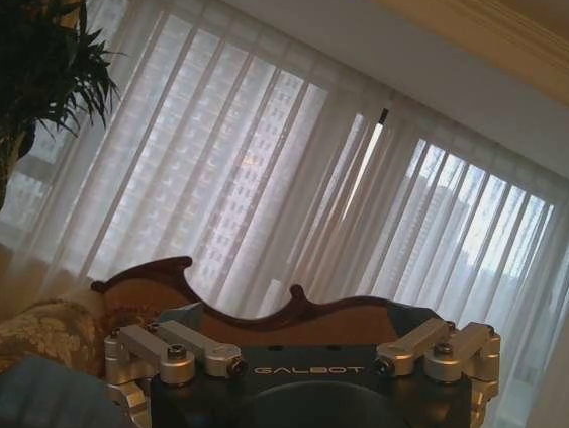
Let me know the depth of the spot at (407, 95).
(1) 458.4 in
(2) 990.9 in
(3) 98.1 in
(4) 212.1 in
(3)

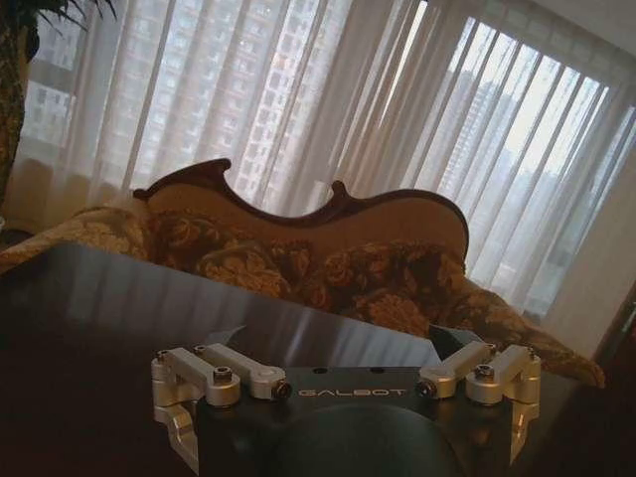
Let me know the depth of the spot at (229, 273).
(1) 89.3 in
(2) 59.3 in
(2)

